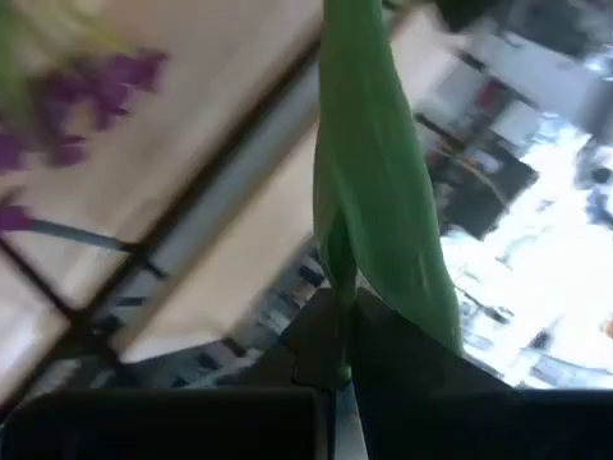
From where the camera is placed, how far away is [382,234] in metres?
0.079

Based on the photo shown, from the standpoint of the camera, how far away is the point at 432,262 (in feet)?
0.259

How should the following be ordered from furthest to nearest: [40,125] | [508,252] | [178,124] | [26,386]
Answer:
[508,252] → [26,386] → [178,124] → [40,125]

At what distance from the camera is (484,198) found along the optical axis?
10.343ft

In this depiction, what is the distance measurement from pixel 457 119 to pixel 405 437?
362.9cm

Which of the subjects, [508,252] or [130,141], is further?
[508,252]

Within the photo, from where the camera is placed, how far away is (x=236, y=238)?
10.49 inches

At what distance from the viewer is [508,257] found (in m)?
3.149

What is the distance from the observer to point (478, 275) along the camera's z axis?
10.540ft

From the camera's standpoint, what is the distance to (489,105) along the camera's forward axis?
3.307m

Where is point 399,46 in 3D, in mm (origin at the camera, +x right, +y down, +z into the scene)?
(61, -121, 274)

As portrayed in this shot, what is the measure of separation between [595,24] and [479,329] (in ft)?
7.937

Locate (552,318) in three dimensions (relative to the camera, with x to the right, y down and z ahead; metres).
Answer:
(1.818, 0.657, 3.062)

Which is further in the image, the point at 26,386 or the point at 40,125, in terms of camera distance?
the point at 26,386

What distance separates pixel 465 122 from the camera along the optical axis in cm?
333.1

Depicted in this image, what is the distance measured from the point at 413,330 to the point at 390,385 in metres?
0.015

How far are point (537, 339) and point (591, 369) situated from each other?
0.400 metres

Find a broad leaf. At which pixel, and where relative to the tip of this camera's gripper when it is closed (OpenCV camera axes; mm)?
[383,192], offset (5, -26, -32)
